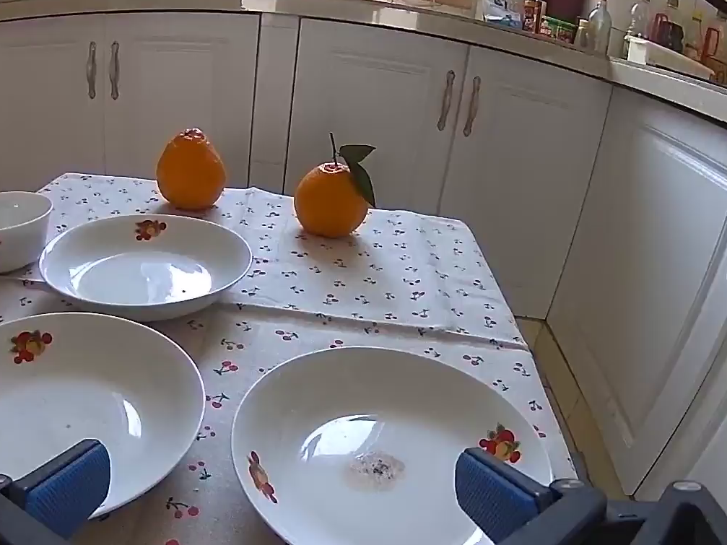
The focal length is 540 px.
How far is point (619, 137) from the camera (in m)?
1.010
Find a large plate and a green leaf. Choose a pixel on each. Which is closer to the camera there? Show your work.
Large plate: pixel (40, 384), depth ≈ 33.2 cm
Green leaf: pixel (360, 175), depth ≈ 55.5 cm
Comparison: 33.2 < 55.5
Closer: large plate
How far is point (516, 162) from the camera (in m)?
1.168
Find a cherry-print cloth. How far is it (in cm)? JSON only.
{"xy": [408, 283], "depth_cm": 52.5}
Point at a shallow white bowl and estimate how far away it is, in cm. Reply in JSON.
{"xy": [348, 442], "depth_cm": 31.9}
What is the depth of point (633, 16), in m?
1.066
